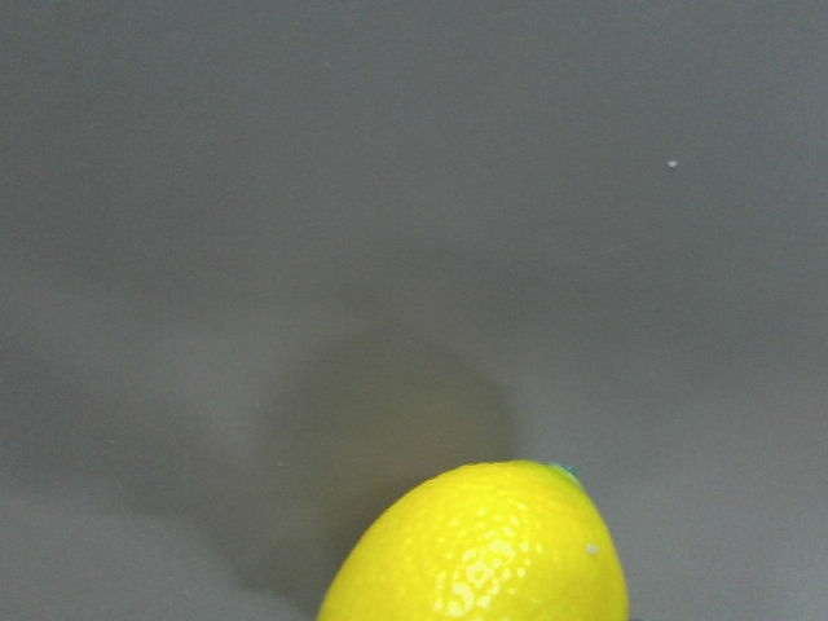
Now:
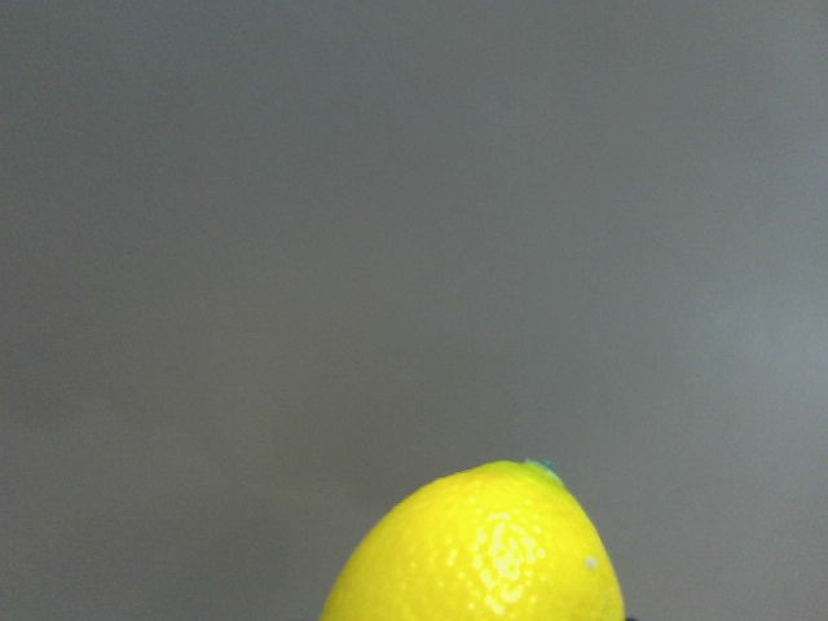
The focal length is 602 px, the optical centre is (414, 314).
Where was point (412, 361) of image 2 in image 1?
[534, 23]
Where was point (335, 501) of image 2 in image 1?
[471, 206]
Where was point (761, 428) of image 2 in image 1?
out of view
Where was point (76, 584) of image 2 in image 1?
[201, 301]
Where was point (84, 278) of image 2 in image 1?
out of view
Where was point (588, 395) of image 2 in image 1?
[790, 59]
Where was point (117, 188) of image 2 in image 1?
out of view
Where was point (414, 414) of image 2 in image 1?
[551, 94]
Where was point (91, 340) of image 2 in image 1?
[142, 18]
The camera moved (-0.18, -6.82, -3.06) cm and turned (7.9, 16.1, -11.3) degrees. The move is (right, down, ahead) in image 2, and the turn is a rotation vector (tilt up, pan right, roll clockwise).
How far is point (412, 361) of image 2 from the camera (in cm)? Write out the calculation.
Same point in image 1: (534, 23)
Lens distortion: small
With the camera's turn undone = (534, 23) rotated by (-7.9, -16.1, 11.3) degrees = (405, 136)
Shift in y = 136 - 361 = -225 px
Pixels from centre = 136 - 314 = -178 px
Depth = (focal length · move down - pixels from centre · move ahead) / shift = (602 · (-6.82) - (-178) · (-3.06)) / (-225) = (-4105.64 - 544.68) / (-225) = -4650.32 / (-225) = 20.7 cm
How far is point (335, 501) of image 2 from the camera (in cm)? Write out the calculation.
Same point in image 1: (471, 206)
Lens distortion: small
With the camera's turn undone = (471, 206) rotated by (-7.9, -16.1, 11.3) degrees = (314, 286)
Shift in y = 286 - 501 = -215 px
Pixels from centre = 286 - 314 = -28 px
Depth = (focal length · move down - pixels from centre · move ahead) / shift = (602 · (-6.82) - (-28) · (-3.06)) / (-215) = (-4105.64 - 85.68) / (-215) = -4191.32 / (-215) = 19.5 cm
